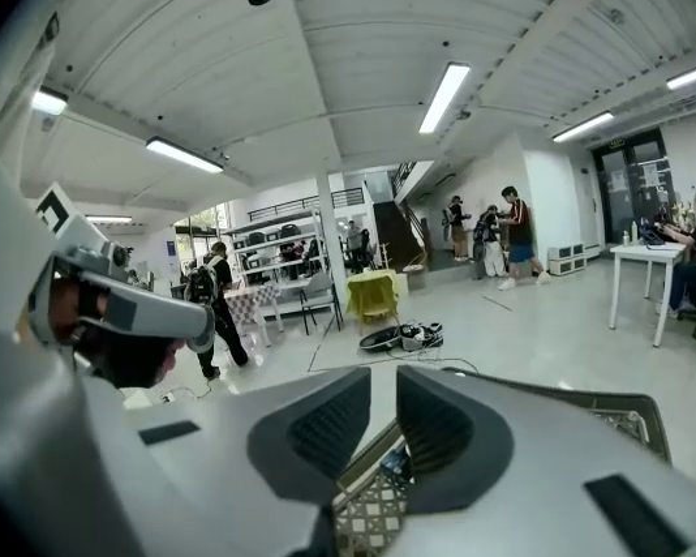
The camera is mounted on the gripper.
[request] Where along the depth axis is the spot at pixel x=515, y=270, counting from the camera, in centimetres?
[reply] approximately 285 centimetres
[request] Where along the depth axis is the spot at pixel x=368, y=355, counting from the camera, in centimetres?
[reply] approximately 191 centimetres
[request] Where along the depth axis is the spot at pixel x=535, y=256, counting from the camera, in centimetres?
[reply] approximately 264 centimetres
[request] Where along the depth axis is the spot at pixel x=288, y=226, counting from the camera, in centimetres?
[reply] approximately 360 centimetres
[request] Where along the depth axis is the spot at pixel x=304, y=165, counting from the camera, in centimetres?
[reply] approximately 361 centimetres
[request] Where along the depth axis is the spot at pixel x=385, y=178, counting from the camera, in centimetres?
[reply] approximately 514 centimetres
